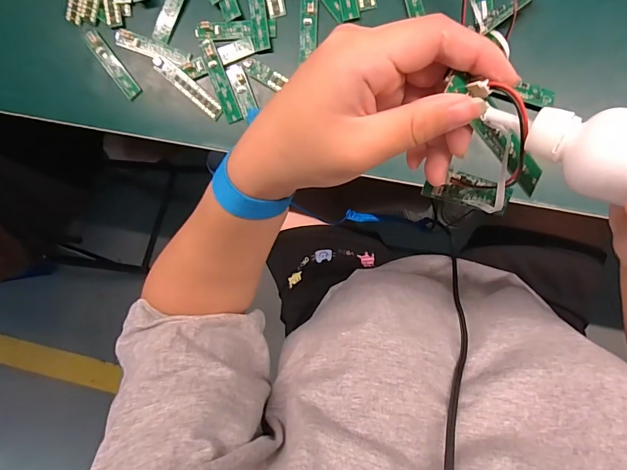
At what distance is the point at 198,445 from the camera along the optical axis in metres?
0.21

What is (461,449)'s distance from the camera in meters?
0.21

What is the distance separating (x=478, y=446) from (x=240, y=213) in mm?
194

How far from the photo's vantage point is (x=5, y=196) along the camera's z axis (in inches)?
27.82

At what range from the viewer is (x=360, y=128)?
0.15m

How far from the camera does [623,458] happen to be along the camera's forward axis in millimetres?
192

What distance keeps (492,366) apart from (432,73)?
0.20m

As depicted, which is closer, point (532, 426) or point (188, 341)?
point (532, 426)

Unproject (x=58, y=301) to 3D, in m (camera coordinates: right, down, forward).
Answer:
(-0.928, 0.244, 1.480)

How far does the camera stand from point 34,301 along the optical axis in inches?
56.92

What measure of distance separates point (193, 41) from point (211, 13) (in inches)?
1.35

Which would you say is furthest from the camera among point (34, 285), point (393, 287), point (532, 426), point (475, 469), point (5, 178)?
point (34, 285)

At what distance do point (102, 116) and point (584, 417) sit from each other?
52.7cm

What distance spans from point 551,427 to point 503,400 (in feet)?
0.10

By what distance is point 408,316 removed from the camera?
30.2cm

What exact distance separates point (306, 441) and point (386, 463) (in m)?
0.04

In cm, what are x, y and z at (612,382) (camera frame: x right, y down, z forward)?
(19.8, 9.7, 22.3)

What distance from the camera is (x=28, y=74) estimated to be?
46.2cm

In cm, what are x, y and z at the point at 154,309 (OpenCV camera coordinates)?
(-12.0, 5.7, 30.0)

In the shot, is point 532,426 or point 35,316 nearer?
point 532,426

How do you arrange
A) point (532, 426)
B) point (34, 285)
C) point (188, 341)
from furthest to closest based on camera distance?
point (34, 285) > point (188, 341) > point (532, 426)

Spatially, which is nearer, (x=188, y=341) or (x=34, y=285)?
(x=188, y=341)

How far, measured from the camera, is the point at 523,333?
277 millimetres
